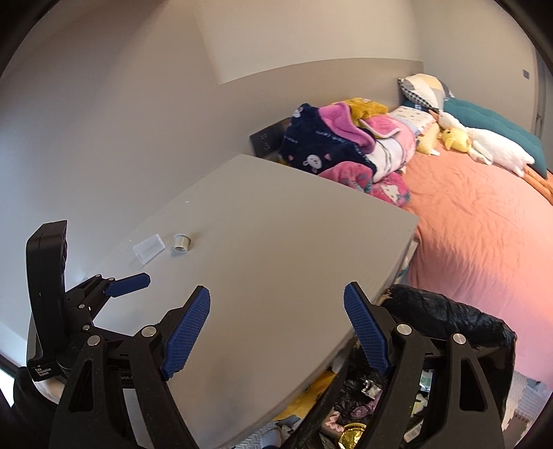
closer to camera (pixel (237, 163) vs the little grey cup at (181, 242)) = little grey cup at (181, 242)
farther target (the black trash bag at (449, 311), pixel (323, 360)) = black trash bag at (449, 311)
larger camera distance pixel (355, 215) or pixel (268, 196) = pixel (268, 196)
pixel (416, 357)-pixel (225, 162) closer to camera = pixel (416, 357)
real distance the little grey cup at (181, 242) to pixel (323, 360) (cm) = 29.0
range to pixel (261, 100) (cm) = 53.5
